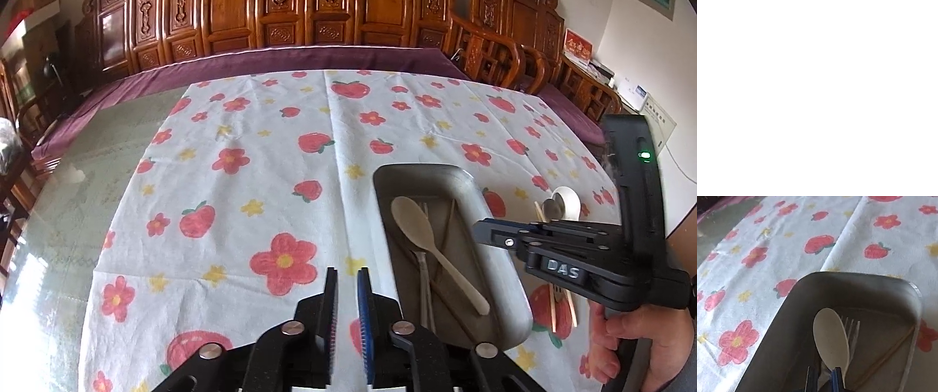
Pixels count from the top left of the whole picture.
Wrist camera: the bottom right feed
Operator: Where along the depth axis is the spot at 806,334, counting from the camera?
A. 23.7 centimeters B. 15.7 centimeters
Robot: A
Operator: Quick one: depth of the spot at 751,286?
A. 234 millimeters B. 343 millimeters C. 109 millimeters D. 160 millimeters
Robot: B
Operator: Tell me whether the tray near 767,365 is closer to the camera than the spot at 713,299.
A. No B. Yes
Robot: B
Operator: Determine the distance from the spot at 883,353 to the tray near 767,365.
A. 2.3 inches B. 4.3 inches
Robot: B
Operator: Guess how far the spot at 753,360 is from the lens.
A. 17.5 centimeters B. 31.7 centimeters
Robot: A
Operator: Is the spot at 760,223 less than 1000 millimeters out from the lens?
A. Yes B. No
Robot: A
